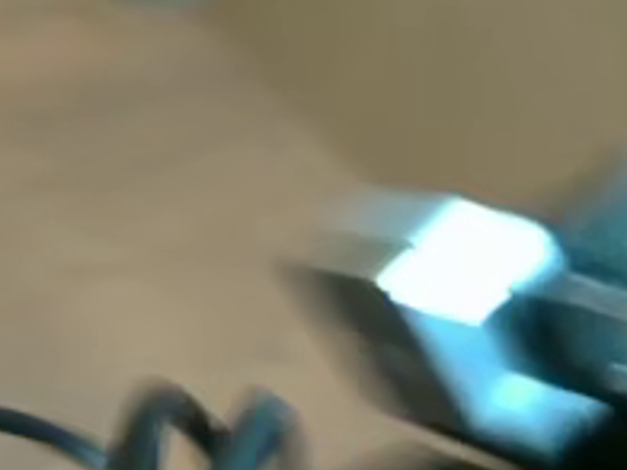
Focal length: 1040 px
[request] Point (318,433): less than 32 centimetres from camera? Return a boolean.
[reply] false
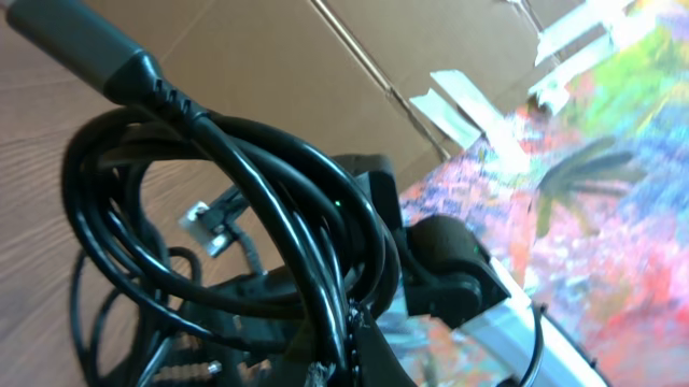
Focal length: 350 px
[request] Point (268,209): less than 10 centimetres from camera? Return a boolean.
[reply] true
